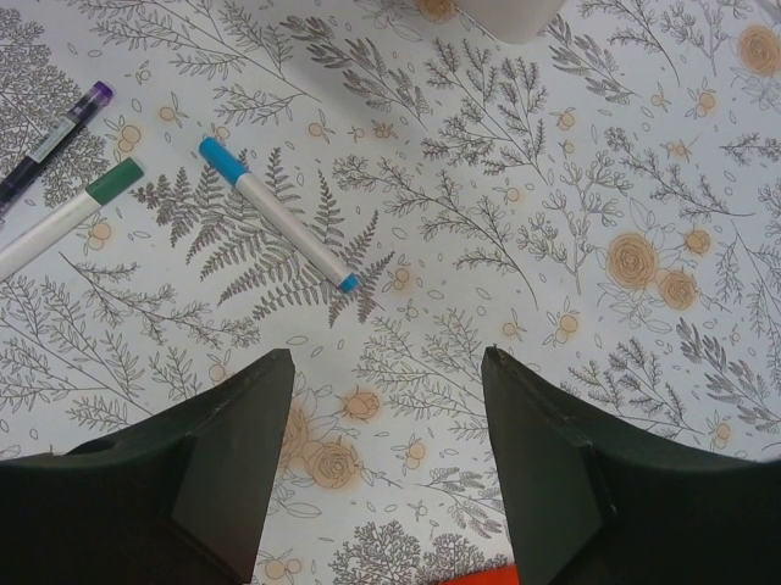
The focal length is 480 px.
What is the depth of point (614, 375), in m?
0.322
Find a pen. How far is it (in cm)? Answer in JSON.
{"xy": [217, 157], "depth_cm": 28.1}
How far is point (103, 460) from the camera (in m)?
0.063
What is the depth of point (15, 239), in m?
0.262
